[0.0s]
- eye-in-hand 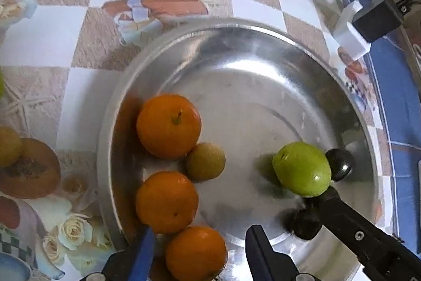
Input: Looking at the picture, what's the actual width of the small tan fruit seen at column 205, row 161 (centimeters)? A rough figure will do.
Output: Just about 3 centimetres.
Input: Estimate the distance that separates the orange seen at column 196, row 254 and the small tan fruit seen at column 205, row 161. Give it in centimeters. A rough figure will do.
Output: ~6 centimetres
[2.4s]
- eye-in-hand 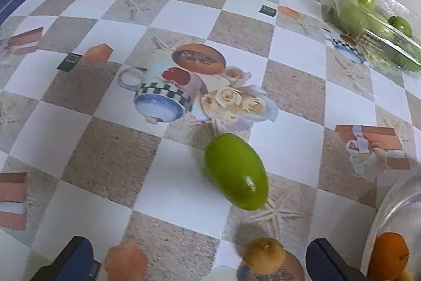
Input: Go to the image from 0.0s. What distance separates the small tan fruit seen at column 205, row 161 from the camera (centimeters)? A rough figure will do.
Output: 16 centimetres or so.
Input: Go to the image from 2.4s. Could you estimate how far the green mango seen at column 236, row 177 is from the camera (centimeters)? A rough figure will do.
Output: Roughly 16 centimetres.
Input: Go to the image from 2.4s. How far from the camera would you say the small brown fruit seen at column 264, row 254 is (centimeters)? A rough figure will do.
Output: That's 15 centimetres.
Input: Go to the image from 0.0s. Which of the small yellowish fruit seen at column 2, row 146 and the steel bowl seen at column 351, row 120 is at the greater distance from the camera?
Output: It would be the steel bowl.
